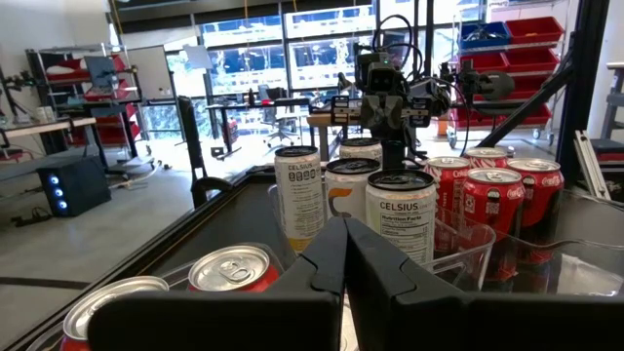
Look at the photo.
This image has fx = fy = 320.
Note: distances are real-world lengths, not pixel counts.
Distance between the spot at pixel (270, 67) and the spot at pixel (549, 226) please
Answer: It comes to 4.27 m.
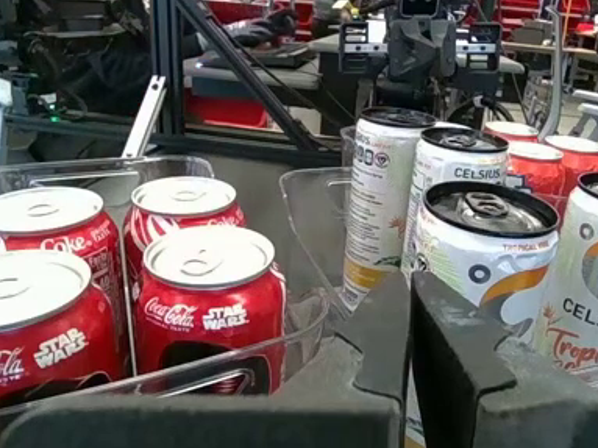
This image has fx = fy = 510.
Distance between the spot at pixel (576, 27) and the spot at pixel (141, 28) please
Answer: It comes to 4.15 m.
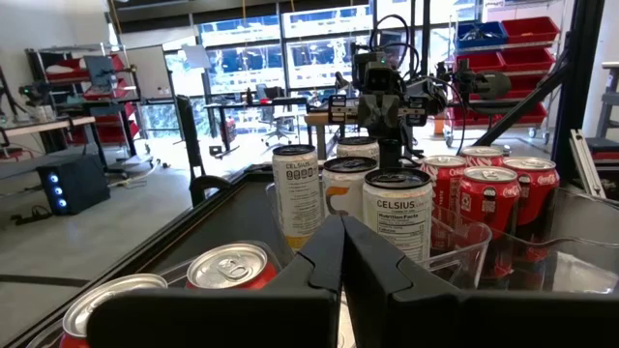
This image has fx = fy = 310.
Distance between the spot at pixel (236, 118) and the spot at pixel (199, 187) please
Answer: It comes to 3.53 m.
